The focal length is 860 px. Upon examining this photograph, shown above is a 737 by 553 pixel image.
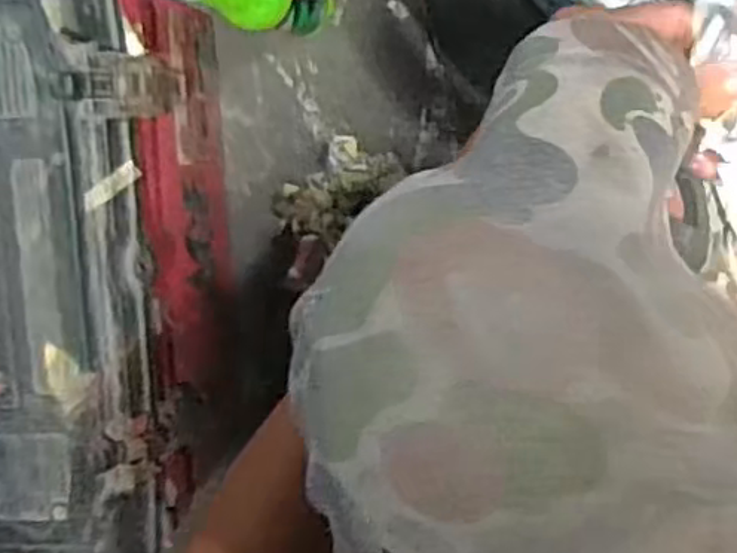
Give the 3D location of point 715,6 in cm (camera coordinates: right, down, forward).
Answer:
(14.6, -11.3, 33.1)

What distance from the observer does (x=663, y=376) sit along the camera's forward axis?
0.599 ft

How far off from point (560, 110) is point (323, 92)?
552mm

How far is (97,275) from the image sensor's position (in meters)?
0.626

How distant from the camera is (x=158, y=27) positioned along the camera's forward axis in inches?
26.92

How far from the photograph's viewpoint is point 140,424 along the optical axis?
0.650 meters

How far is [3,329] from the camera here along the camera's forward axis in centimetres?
63.8

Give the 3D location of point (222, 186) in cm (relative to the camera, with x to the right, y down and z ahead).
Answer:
(-12.0, -8.2, 78.7)

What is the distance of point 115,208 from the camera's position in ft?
2.039

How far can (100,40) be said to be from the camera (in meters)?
0.602

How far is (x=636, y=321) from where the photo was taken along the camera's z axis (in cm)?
18.4

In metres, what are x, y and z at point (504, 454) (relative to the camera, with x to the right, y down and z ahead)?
(0.030, 0.037, 0.181)

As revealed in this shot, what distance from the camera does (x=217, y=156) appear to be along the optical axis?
2.549 feet
